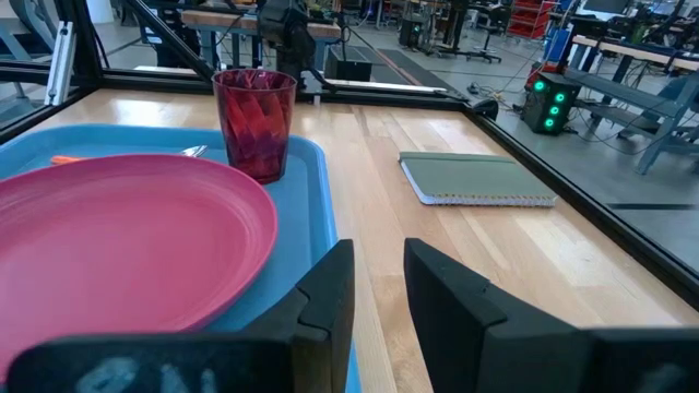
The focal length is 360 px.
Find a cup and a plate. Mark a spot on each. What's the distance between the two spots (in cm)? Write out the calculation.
Cup: at (253, 92), depth ≈ 34.9 cm
Plate: at (139, 233), depth ≈ 30.9 cm
Gap in the image plane ≈ 16.3 cm
Depth gap = 34.9 − 30.9 = 4.0 cm
Total distance = √(gap in the image plane² + depth gap²) = √(16.3² + 4.0²) = 16.8 cm
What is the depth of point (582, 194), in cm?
44.6
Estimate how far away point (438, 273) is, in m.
0.080
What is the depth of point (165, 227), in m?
0.319
